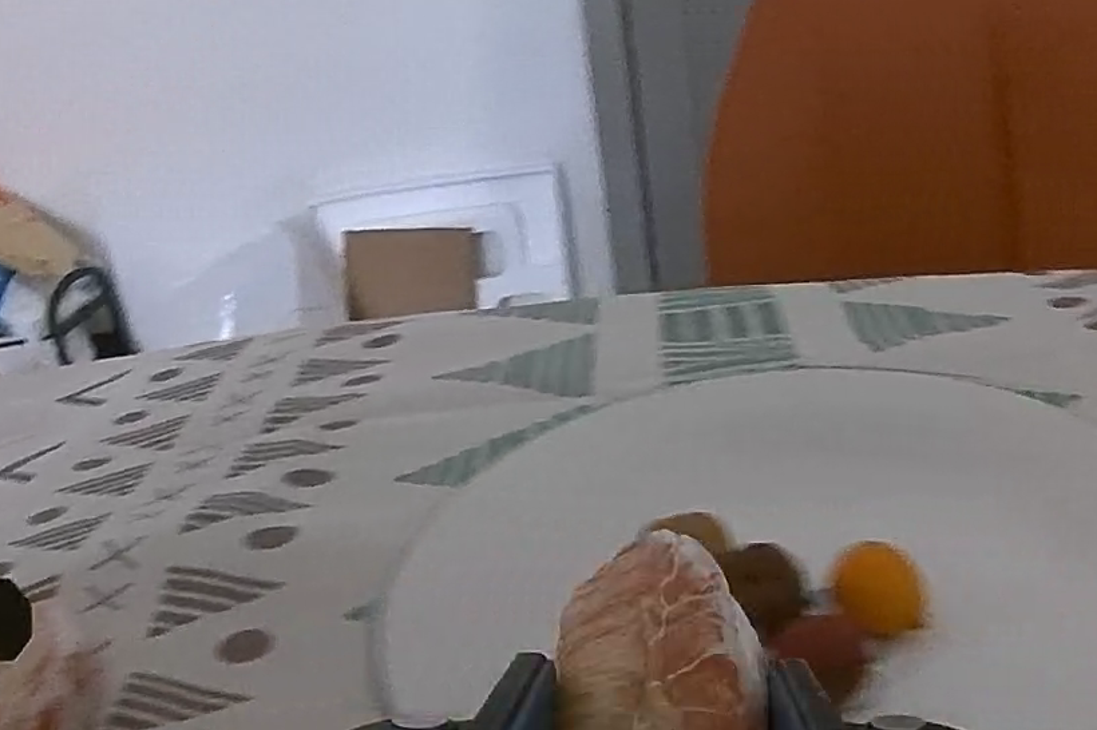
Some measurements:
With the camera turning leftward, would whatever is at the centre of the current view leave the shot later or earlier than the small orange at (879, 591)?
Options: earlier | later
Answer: later
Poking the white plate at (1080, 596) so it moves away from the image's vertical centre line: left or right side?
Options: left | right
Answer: left
